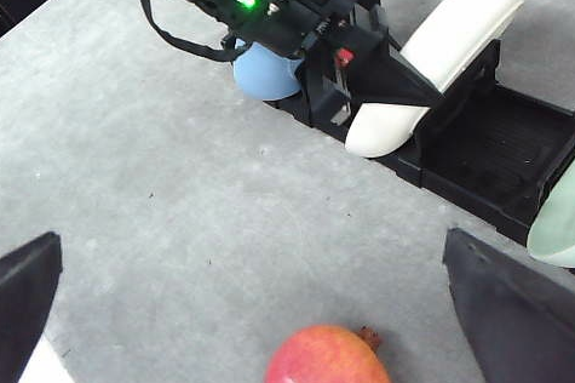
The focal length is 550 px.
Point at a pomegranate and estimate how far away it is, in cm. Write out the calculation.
Location: (325, 367)
Endpoints: (268, 367), (384, 367)
Apparent size = 384 - 268 = 116 px
True size ~ 7.1 cm
Depth = focal length * true size / apparent size = 550 * 7.1 / 116 = 33.7 cm
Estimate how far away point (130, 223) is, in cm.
54.2
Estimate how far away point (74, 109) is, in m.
0.694
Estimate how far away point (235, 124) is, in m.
0.581
